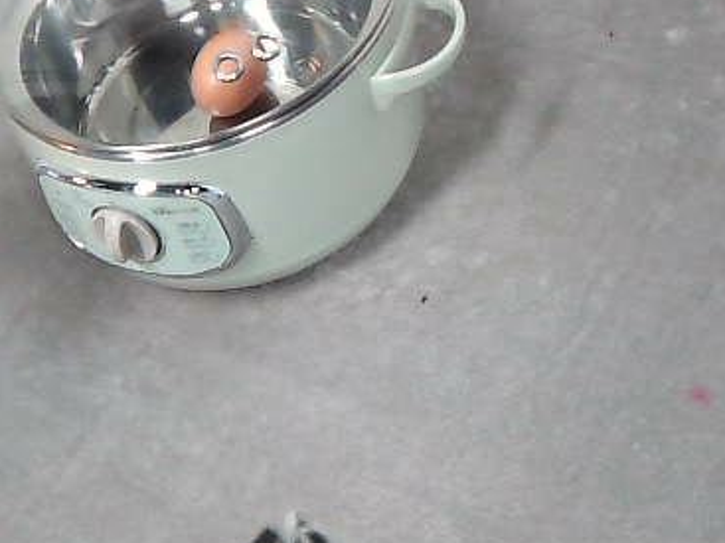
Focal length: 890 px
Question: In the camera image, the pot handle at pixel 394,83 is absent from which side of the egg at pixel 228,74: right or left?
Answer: left

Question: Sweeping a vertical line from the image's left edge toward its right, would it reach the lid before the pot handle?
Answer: yes

